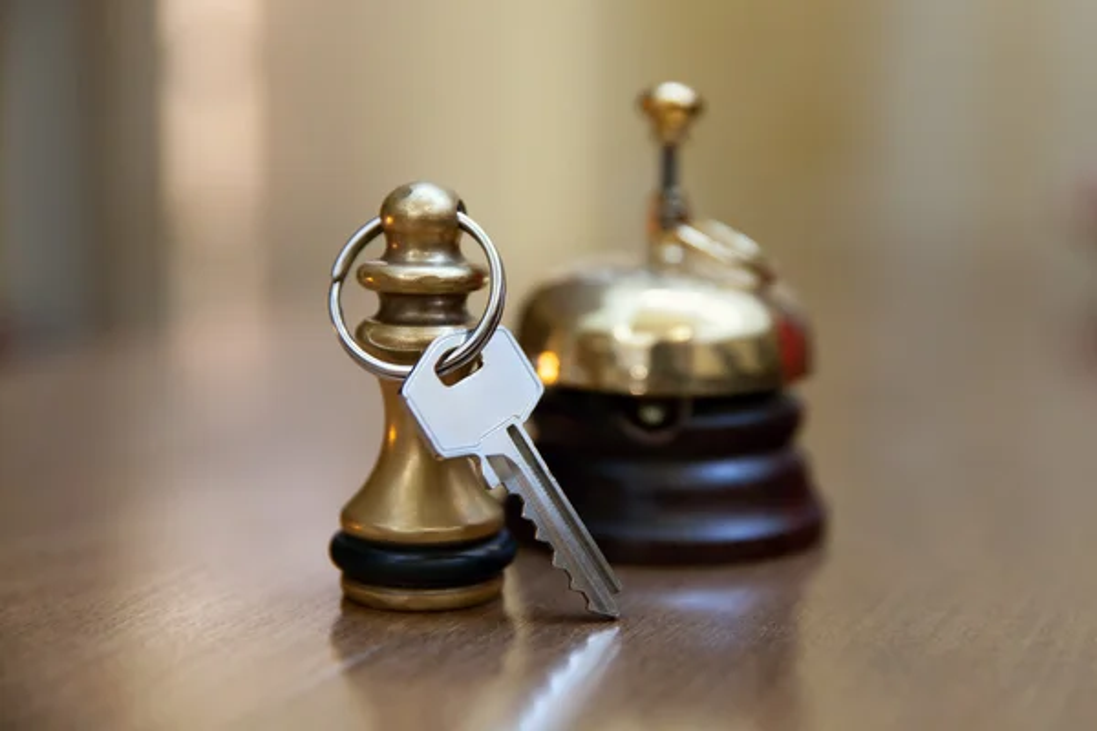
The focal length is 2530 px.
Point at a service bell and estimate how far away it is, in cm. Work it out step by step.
Pixel: (677, 386)
Opposite edges: (644, 94), (699, 561)
Size in the image = √((699 − 644)² + (561 − 94)²) = 470 px
Physical size ≈ 10.0 cm
Depth = focal length × physical size / size in the image = 2530 × 10.0 / 470 = 53.8 cm
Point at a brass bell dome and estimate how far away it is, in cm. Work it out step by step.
Pixel: (670, 302)
Opposite edges: (600, 390), (728, 229)
Size in the image = √((728 − 600)² + (390 − 229)²) = 206 px
Physical size ≈ 4.4 cm
Depth = focal length × physical size / size in the image = 2530 × 4.4 / 206 = 54.0 cm
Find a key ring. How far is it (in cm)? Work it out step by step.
Pixel: (470, 337)
Opposite edges: (328, 306), (505, 298)
Size in the image = √((505 − 328)² + (306 − 298)²) = 177 px
Physical size ≈ 3.2 cm
Depth = focal length × physical size / size in the image = 2530 × 3.2 / 177 = 45.7 cm
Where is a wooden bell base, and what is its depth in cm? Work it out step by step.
Pixel: (681, 474)
Opposite edges: (542, 452), (820, 503)
Size in the image = √((820 − 542)² + (503 − 452)²) = 283 px
Physical size ≈ 6.0 cm
Depth = focal length × physical size / size in the image = 2530 × 6.0 / 283 = 53.6 cm
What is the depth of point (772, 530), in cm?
53.8
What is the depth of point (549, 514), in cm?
46.7
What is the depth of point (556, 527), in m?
0.468
